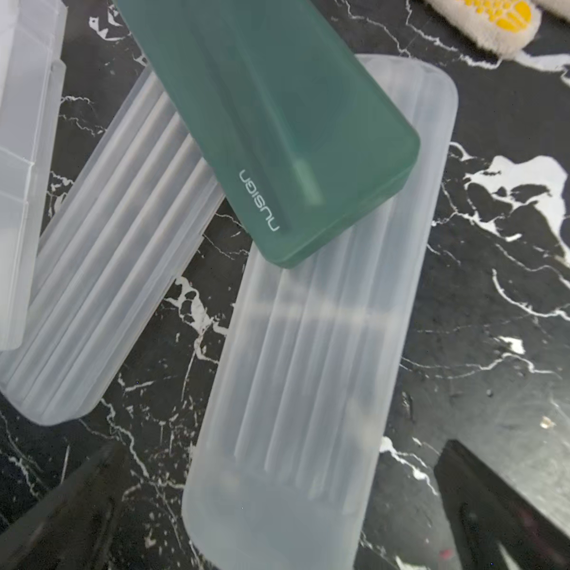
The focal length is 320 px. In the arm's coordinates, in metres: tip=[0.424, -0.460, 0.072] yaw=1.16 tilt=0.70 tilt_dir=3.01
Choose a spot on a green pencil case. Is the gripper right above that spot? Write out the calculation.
Green pencil case: at (274, 124)
Spot straight below the gripper: (312, 420)
Error right in the picture: about -0.006 m
Error up in the picture: about 0.110 m
Picture right, in the arm's axes = (cos(yaw), sin(yaw)) = (cos(1.16), sin(1.16)) = (0.399, 0.917)
Picture up, in the arm's axes = (-sin(yaw), cos(yaw)) = (-0.917, 0.399)
Move = error right * picture right + error up * picture up = -0.006 * (0.399, 0.917) + 0.110 * (-0.917, 0.399) = (-0.103, 0.038) m
Target = tip + move = (0.424, -0.460) + (-0.103, 0.038) = (0.321, -0.422) m
Length of the move = sqrt((-0.103)^2 + 0.038^2) = 0.110 m
Lined up (within 0.02 m)? 0.110 >= 0.02, so no
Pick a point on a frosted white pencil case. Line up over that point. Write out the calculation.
Frosted white pencil case: at (309, 385)
Spot straight below the gripper: (312, 420)
Error right in the picture: about -0.001 m
Error up in the picture: about 0.015 m
Picture right, in the arm's axes = (cos(yaw), sin(yaw)) = (cos(1.16), sin(1.16)) = (0.399, 0.917)
Picture up, in the arm's axes = (-sin(yaw), cos(yaw)) = (-0.917, 0.399)
Move = error right * picture right + error up * picture up = -0.001 * (0.399, 0.917) + 0.015 * (-0.917, 0.399) = (-0.014, 0.005) m
Target = tip + move = (0.424, -0.460) + (-0.014, 0.005) = (0.410, -0.455) m
Length of the move = sqrt((-0.014)^2 + 0.005^2) = 0.015 m
Lined up already (within 0.02 m)? 0.015 < 0.02, so yes
